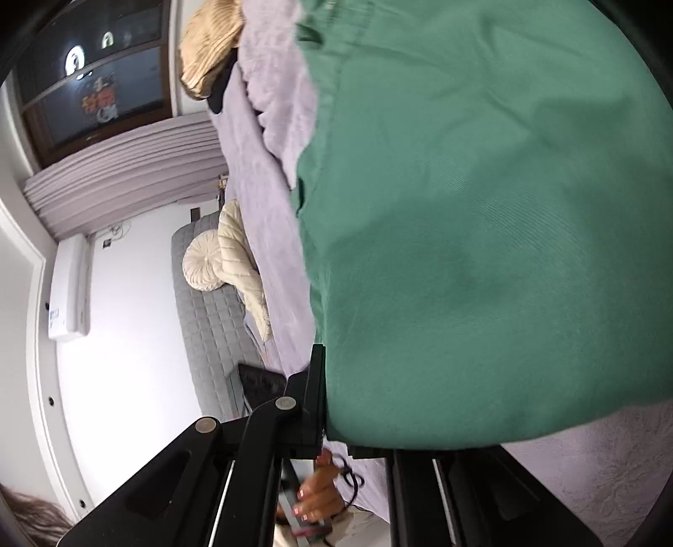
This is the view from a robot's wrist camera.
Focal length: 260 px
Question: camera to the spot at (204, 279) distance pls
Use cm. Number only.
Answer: 137.2

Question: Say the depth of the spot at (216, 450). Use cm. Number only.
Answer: 6.2

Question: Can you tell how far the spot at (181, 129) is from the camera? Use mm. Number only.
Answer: 1341

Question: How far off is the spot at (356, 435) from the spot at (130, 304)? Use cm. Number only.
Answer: 207.1

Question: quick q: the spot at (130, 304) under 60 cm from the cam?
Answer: no

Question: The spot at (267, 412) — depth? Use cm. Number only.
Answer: 7.2

